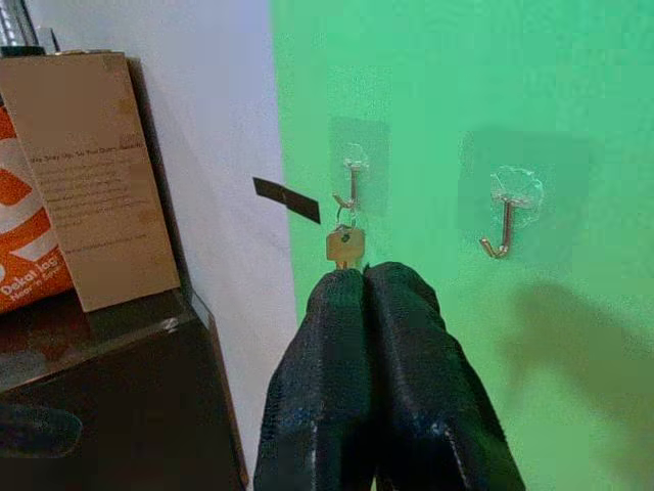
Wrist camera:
I want to know how far the surface at 46,56 is from the camera.
Answer: 577 mm or so.
Which sits further from the lens, the surface at 391,214 or the surface at 612,452?
Answer: I'd go with the surface at 391,214.
ok so the surface at 113,249 and the surface at 49,389, which one is further away from the camera in this shot
Answer: That's the surface at 113,249.
At what distance from the camera does the surface at 100,228 appear?
Answer: It's roughly 688 mm from the lens.
